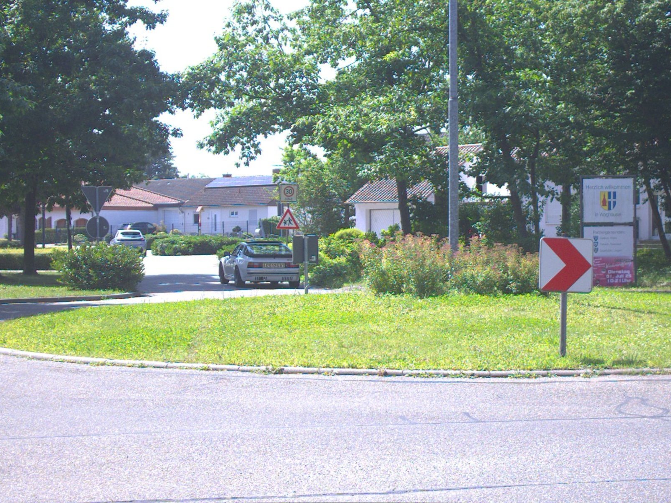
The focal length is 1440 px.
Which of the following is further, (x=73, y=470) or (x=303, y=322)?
(x=303, y=322)

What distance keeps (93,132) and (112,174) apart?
320 centimetres

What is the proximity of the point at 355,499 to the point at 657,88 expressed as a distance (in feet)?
103

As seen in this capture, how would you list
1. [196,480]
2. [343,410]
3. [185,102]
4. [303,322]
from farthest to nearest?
1. [185,102]
2. [303,322]
3. [343,410]
4. [196,480]

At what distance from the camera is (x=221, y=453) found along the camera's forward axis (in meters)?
9.08

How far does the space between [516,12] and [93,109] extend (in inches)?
483

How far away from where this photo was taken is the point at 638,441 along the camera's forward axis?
9.66 meters

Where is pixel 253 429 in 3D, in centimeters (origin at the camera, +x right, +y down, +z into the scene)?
(-58, 125, 1017)

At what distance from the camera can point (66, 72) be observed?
4257cm

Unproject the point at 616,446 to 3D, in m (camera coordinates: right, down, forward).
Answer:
(1.85, 1.28, 9.47)

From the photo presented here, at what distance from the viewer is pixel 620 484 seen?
8131mm

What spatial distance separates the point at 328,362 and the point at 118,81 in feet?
92.5

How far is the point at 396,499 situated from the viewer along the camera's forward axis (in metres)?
7.77

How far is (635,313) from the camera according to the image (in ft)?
57.8

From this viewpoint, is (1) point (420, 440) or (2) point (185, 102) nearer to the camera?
(1) point (420, 440)

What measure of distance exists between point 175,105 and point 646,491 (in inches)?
1323

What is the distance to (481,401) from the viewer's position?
453 inches

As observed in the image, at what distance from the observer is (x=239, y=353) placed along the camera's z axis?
563 inches

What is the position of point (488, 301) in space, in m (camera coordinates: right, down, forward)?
(1.92, 0.63, 18.05)

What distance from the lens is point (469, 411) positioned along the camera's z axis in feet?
35.9

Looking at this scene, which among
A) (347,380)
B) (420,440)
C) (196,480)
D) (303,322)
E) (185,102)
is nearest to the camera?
(196,480)

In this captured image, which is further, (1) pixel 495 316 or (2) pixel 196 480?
(1) pixel 495 316

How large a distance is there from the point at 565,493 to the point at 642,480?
0.61 metres
